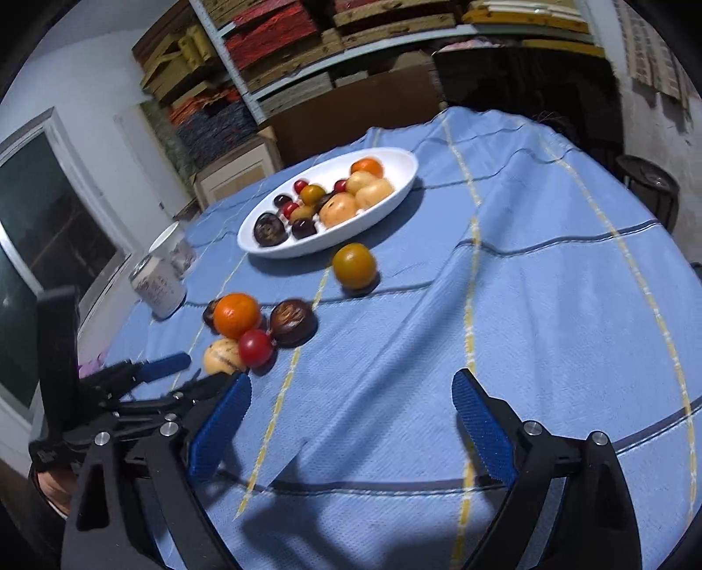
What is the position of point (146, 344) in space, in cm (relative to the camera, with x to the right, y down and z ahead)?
(-32.1, 7.0, 32.5)

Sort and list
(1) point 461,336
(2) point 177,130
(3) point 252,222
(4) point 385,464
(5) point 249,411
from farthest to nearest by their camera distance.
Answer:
(2) point 177,130 → (3) point 252,222 → (5) point 249,411 → (1) point 461,336 → (4) point 385,464

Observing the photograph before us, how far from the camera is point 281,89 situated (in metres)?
1.04

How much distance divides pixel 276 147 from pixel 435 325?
1.38m

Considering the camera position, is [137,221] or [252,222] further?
[137,221]

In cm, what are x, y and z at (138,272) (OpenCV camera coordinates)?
(-30.7, -3.7, 29.7)

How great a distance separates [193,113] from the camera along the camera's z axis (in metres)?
1.16

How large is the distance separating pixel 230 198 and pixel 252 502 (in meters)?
0.74

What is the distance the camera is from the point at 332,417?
5.53 inches

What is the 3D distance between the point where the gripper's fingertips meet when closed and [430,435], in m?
0.06

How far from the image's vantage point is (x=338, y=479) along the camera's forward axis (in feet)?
0.43

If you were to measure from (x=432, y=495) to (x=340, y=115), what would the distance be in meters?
1.39

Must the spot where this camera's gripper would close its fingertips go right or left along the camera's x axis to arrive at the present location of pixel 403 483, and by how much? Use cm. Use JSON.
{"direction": "right", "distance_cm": 2.6}

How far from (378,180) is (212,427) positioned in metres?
0.27

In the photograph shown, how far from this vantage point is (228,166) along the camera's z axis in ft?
4.20

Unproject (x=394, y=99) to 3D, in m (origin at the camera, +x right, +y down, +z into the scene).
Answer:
(0.192, -0.917, 0.982)

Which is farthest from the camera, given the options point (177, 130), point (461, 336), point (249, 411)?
point (177, 130)

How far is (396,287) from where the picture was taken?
21.8 centimetres

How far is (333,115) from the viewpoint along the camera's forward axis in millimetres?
1083

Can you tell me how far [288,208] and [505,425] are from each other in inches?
13.47

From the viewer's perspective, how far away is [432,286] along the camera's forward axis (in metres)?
0.17

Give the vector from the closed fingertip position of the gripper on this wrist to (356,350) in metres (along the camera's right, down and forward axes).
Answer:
(0.001, 0.000, 0.062)

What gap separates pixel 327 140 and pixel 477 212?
1.22 metres

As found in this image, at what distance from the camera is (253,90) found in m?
1.01

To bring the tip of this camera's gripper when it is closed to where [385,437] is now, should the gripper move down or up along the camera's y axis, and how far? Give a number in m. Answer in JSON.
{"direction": "down", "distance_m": 0.043}

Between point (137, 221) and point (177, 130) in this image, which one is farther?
point (177, 130)

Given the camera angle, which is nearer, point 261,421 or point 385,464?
point 385,464
